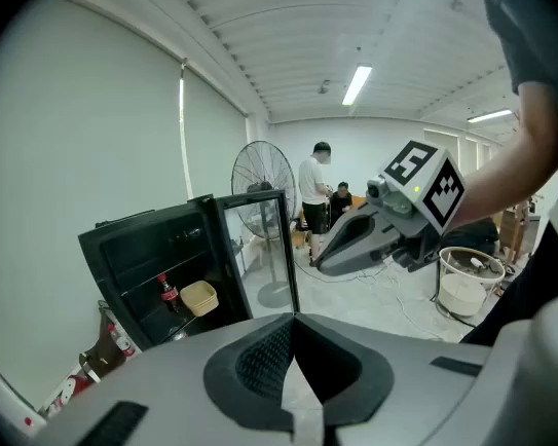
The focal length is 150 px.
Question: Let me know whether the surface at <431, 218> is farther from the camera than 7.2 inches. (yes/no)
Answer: No

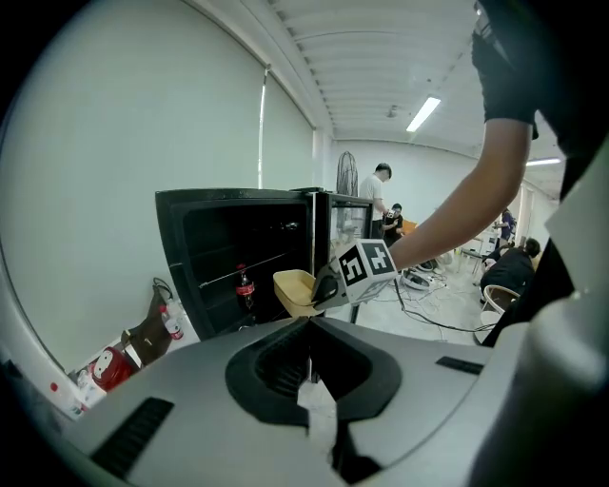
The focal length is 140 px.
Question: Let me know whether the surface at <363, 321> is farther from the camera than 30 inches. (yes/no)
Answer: Yes

